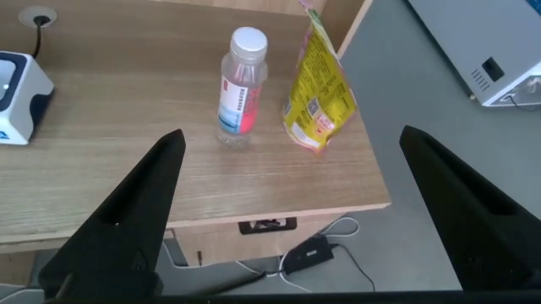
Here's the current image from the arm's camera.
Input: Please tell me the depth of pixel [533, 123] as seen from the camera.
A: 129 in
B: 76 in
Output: B
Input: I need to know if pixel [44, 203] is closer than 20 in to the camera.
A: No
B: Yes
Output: B
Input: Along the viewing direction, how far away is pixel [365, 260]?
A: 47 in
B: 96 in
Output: A
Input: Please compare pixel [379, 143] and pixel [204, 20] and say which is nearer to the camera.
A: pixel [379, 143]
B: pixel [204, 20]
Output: B
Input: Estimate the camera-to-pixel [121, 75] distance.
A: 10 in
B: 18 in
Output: B
